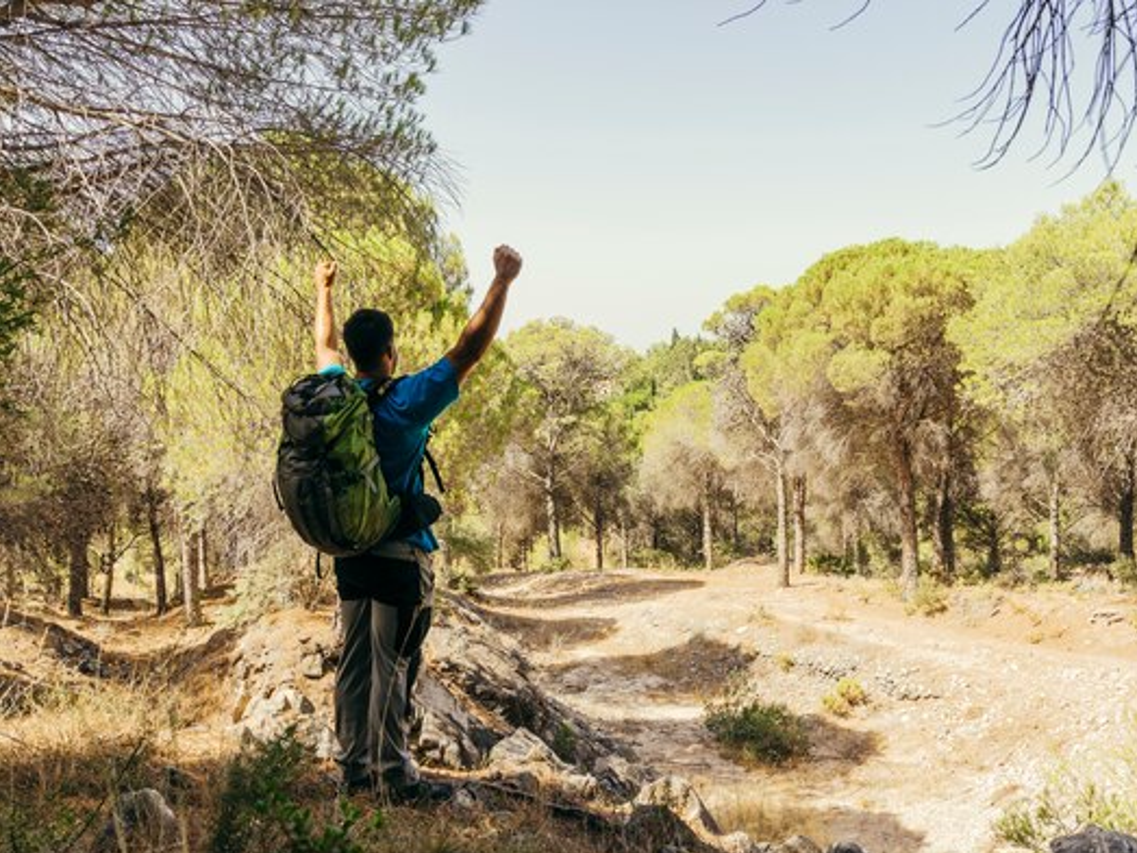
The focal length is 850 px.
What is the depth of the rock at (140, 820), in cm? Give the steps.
Opposite edges: (106, 823), (178, 823)
True size ≈ 25.1 cm
Apparent size = 178 - 106 = 72 px
Distance = focal length · true size / apparent size = 850 · 25.1 / 72 = 296.3 cm
